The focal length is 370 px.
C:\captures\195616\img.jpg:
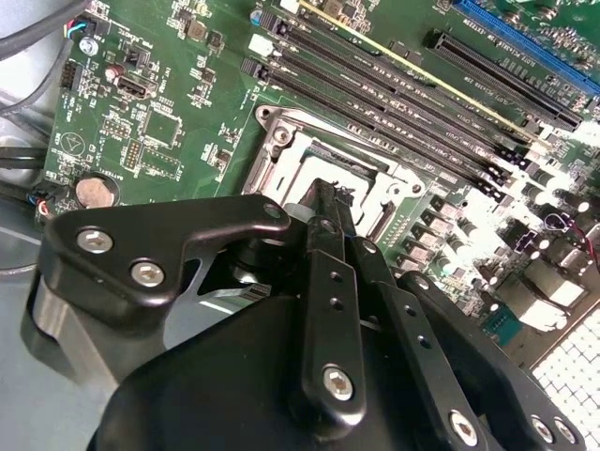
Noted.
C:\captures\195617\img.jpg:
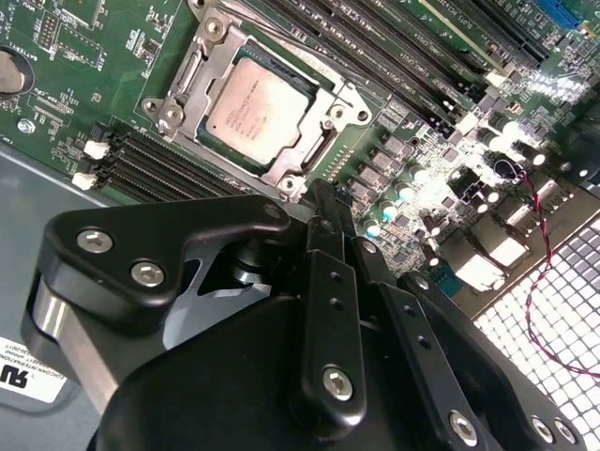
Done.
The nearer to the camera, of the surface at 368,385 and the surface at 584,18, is the surface at 368,385.
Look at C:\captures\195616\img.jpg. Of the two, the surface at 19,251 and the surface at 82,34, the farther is the surface at 19,251.
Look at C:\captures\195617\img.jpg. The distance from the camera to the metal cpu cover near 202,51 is 6.9 in.
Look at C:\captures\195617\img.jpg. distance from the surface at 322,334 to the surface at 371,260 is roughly 2.0 in
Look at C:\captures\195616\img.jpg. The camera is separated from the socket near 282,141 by 7.5 in.
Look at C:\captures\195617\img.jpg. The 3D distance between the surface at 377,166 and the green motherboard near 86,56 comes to 6.2 in.
